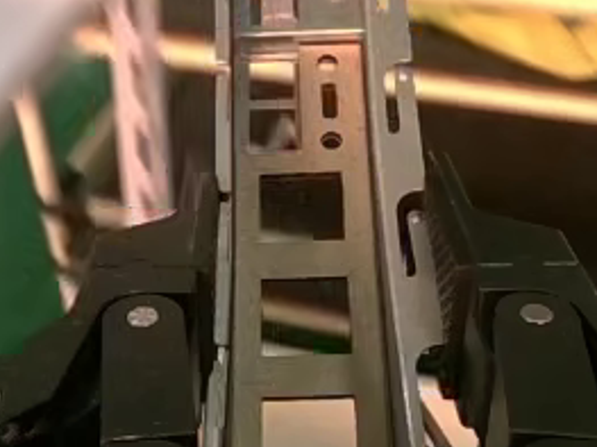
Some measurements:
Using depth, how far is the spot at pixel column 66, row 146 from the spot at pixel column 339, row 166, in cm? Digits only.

128.0

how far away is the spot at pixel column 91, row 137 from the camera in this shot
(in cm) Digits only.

143.8

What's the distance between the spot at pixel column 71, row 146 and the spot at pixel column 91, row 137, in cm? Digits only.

4.0

